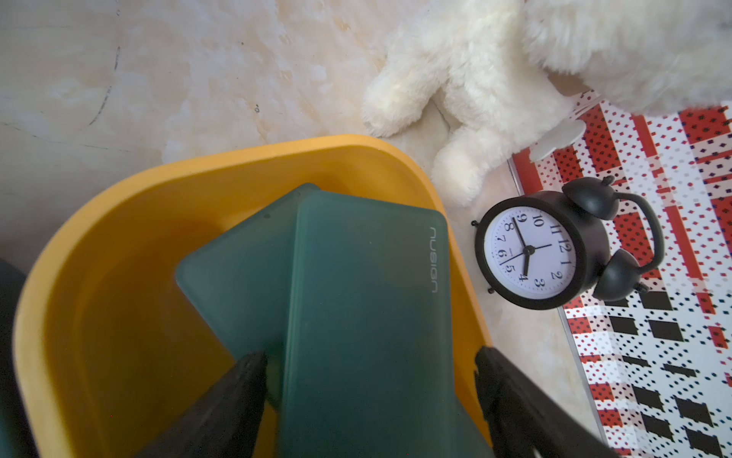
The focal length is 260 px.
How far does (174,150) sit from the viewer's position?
0.150m

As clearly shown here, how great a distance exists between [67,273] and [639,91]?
23.2cm

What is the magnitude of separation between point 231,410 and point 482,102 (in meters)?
0.194

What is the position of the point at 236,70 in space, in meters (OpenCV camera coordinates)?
(-0.090, -0.099, 0.175)

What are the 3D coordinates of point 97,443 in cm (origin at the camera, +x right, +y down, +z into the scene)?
(-8.0, 6.0, 7.5)

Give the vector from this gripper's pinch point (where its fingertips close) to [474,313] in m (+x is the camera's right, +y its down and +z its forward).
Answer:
(0.060, -0.004, 0.051)

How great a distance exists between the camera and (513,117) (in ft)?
0.545

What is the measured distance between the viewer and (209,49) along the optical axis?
16.9cm

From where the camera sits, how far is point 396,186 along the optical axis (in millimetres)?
156

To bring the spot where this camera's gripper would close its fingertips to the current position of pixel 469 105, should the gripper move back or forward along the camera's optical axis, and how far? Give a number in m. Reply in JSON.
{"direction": "forward", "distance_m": 0.082}

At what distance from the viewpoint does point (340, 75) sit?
0.701 ft

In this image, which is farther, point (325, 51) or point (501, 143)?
point (325, 51)

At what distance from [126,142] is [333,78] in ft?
0.468

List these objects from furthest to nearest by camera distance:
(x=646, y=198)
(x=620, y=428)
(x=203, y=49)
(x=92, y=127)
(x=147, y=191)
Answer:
(x=620, y=428) > (x=646, y=198) > (x=203, y=49) > (x=92, y=127) > (x=147, y=191)

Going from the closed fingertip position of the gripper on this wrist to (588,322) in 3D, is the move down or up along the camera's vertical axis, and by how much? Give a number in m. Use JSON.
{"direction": "down", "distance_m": 0.065}

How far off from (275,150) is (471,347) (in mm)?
147

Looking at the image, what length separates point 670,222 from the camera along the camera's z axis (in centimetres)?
24.8

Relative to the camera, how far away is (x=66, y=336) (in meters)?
0.076

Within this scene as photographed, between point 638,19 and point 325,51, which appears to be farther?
point 325,51

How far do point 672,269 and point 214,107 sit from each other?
426 millimetres

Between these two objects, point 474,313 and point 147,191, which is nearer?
point 147,191

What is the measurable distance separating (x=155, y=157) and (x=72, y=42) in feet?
0.222

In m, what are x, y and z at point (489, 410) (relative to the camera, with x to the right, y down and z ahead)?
(0.041, 0.059, 0.088)

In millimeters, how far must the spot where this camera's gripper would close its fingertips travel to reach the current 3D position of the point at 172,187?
98

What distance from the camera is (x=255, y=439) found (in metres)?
0.090

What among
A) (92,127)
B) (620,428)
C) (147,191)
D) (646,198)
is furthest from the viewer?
(620,428)

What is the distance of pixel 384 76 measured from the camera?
0.200 metres
